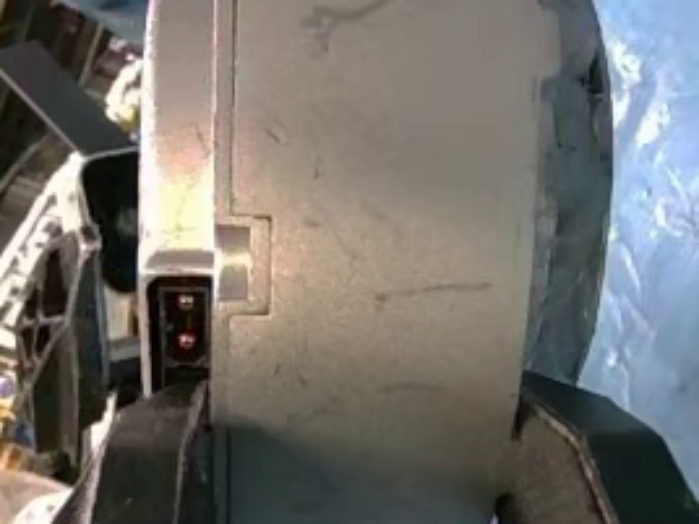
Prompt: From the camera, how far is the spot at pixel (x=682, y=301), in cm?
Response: About 32.2 centimetres.

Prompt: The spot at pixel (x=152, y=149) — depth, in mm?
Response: About 97 millimetres.

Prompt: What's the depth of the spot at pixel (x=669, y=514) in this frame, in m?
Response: About 0.072 metres.

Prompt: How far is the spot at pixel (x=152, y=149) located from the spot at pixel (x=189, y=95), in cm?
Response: About 0.6 centimetres.

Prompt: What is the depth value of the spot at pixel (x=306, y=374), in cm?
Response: About 8.7 centimetres.

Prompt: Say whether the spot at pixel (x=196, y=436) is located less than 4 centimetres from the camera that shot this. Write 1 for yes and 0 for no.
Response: 0

